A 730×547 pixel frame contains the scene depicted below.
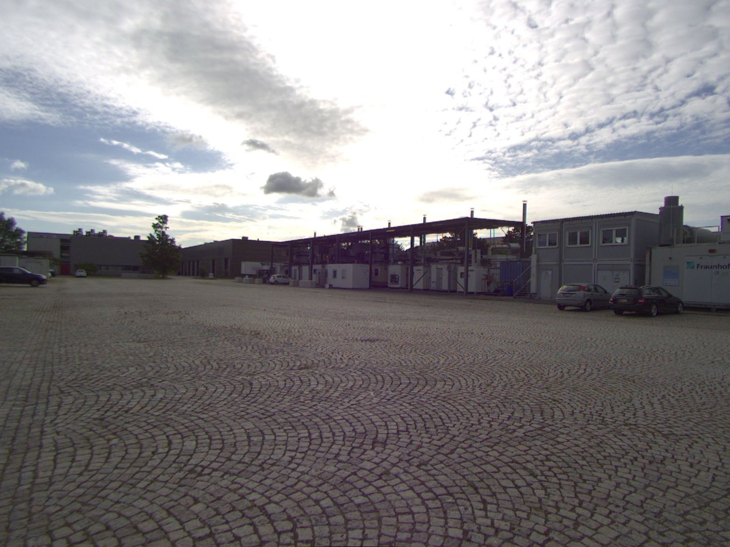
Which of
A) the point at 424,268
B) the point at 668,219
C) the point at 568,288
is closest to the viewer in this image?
the point at 568,288

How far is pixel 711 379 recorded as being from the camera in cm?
668

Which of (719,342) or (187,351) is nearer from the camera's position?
(187,351)

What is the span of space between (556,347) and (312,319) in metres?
6.87

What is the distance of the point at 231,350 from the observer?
311 inches

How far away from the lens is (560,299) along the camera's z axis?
25.0m

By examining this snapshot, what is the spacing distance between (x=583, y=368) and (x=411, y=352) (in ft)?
9.08

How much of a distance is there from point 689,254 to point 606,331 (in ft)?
62.7

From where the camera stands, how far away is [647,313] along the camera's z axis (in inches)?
839

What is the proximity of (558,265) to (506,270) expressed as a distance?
7.27 m

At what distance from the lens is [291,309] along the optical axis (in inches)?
680

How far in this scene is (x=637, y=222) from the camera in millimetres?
29697

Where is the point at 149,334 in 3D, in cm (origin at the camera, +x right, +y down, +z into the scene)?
(-466, 127, 960)

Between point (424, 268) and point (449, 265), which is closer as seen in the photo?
point (449, 265)

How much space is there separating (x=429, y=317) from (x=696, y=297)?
2034 centimetres

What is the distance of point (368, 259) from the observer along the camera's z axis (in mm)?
54576

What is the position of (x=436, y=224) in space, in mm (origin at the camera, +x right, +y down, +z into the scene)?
(7946, -5308, 50439)

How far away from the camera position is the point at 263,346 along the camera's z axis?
8551mm

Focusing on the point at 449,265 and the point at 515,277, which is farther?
the point at 449,265

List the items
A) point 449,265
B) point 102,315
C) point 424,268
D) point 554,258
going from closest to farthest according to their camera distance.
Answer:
point 102,315, point 554,258, point 449,265, point 424,268

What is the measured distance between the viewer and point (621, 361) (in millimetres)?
7785

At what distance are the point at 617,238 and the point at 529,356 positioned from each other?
32.6 metres

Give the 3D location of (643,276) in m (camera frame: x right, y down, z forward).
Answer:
(17.33, 0.16, 28.38)
